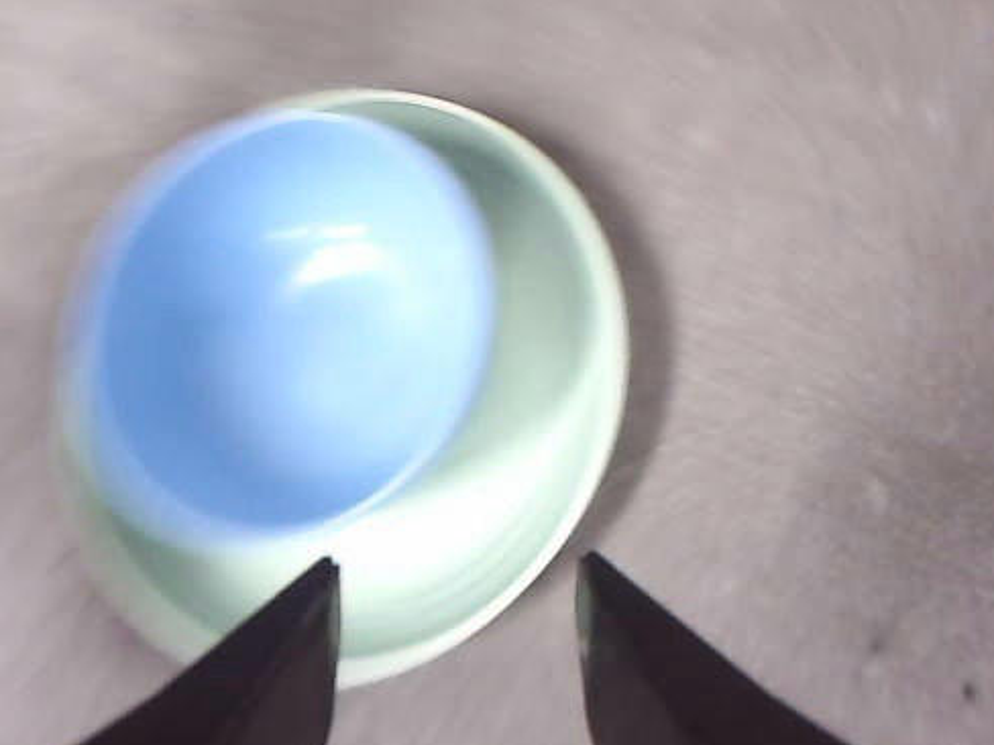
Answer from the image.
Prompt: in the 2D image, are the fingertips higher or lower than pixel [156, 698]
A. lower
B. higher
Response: B.

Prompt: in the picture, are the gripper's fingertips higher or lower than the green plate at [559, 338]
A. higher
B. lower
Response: B.

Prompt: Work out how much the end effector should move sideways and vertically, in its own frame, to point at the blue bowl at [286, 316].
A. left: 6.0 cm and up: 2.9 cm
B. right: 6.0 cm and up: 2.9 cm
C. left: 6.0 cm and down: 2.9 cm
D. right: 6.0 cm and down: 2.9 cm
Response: C.

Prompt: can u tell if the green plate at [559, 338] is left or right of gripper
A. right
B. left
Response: A.

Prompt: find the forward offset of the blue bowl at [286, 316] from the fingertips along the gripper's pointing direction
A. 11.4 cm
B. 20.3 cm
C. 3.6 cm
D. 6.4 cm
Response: B.

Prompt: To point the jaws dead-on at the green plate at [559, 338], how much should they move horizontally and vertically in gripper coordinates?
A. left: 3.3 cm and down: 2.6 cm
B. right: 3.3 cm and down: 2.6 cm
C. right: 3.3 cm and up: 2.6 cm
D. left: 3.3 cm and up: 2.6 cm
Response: B.

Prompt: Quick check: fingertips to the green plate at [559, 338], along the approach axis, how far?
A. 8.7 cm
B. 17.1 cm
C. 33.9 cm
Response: B.

